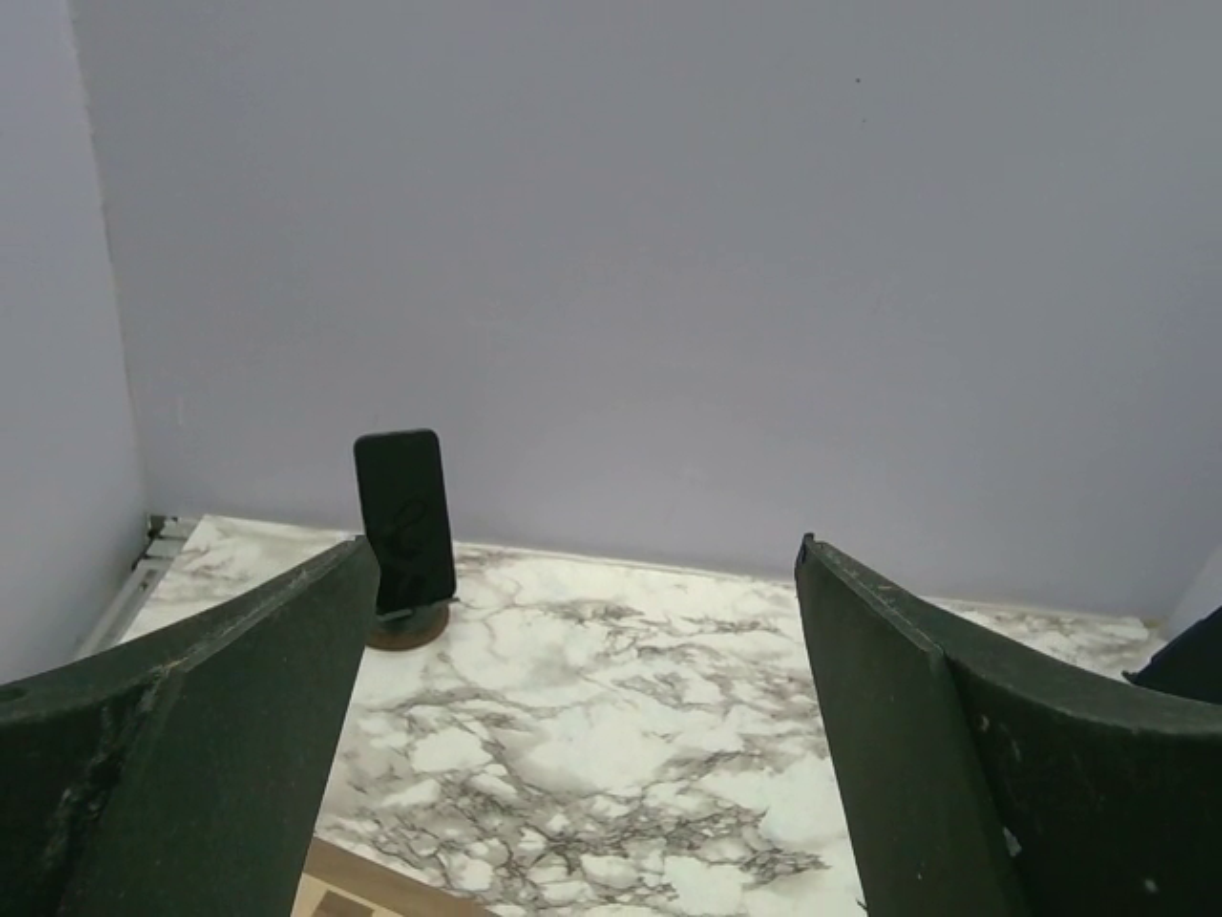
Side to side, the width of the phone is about 6.6 centimetres.
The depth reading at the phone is 60.9 centimetres.
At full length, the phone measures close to 14.6 centimetres.
